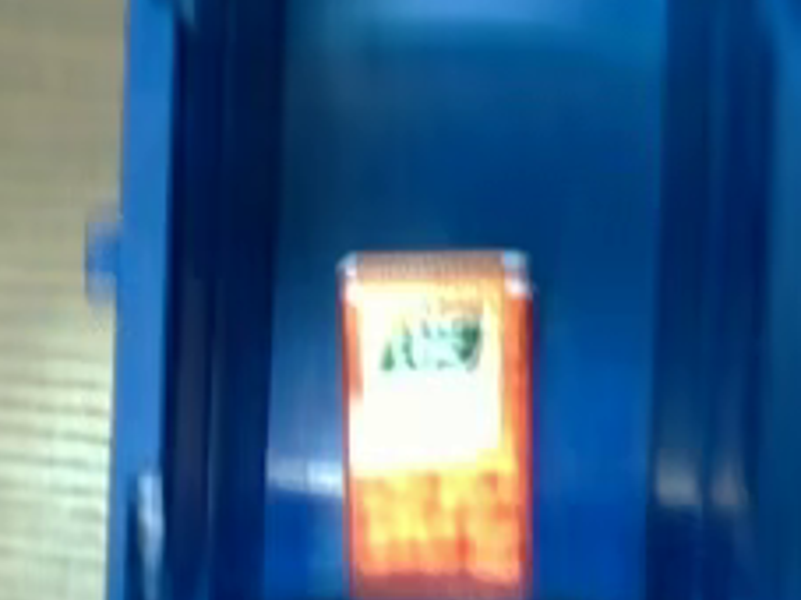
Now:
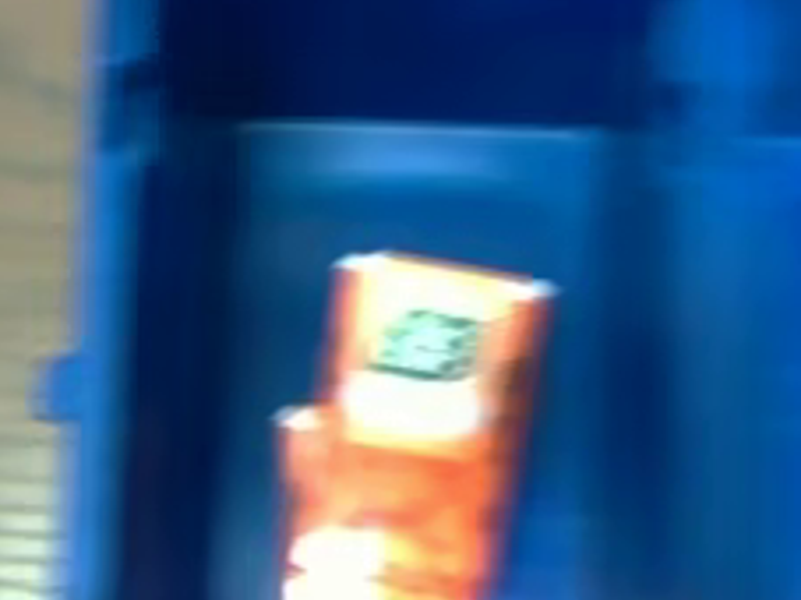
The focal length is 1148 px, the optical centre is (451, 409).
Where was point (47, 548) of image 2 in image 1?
[98, 399]
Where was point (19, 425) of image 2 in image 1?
[63, 288]
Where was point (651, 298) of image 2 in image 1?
[741, 159]
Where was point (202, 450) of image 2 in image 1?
[257, 317]
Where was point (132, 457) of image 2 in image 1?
[192, 332]
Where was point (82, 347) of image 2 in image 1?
[138, 217]
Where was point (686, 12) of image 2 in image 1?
out of view
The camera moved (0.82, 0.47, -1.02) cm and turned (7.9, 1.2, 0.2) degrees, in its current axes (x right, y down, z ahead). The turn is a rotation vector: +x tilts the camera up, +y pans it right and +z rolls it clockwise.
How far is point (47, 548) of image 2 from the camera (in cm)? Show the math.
Same point in image 1: (98, 399)
Lens distortion: small
Corrected for the turn = (98, 399) rotated by (-7.9, -1.2, -0.2) degrees = (69, 560)
Disparity in x = 69 - 47 = 22 px
Pixels from centre = 69 - 451 = -382 px
Depth = (focal length * move right - pixels from centre * move ahead) / disparity = (1148 * 0.82 - (-382) * (-1.02)) / 22 = (941.36 - 389.64) / 22 = 551.72 / 22 = 25.1 cm
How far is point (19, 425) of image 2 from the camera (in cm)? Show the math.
Same point in image 1: (63, 288)
Lens distortion: small
Corrected for the turn = (63, 288) rotated by (-7.9, -1.2, -0.2) degrees = (38, 448)
Disparity in y = 448 - 425 = 23 px
Pixels from centre = 448 - 409 = 39 px
Depth = (focal length * move down - pixels from centre * move ahead) / disparity = (1148 * 0.47 - 39 * (-1.02)) / 23 = (539.56 - (-39.78)) / 23 = 579.34 / 23 = 25.2 cm
